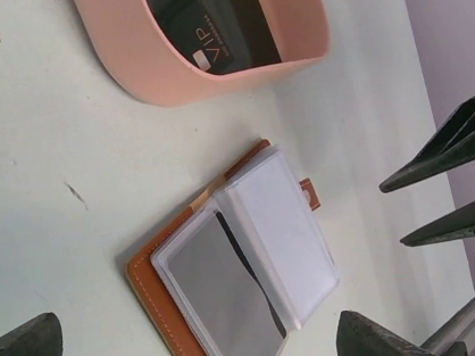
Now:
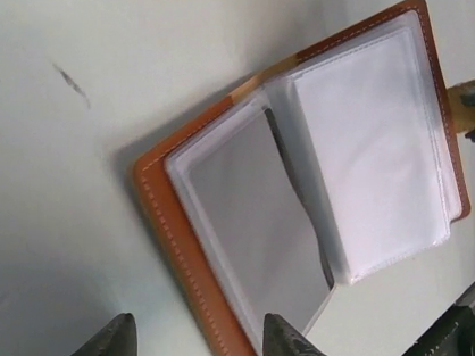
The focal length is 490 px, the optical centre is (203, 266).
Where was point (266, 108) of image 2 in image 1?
[216, 212]
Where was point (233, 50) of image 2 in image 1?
[187, 172]
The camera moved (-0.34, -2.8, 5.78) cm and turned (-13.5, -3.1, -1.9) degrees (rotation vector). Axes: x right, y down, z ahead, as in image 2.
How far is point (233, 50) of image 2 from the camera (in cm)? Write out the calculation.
In image 1: (187, 172)
Lens distortion: small
Corrected for the turn = (187, 172) rotated by (13.5, 3.1, 1.9) degrees = (219, 44)
Shift in x = 219 − 233 = -14 px
Pixels from centre = 219 − 203 = 16 px
Depth = (focal length × move right − pixels from centre × move ahead) / shift = (490 × (-0.34) − 16 × 5.78) / (-14) = (-166.6 − 92.48) / (-14) = -259.08 / (-14) = 18.5 cm
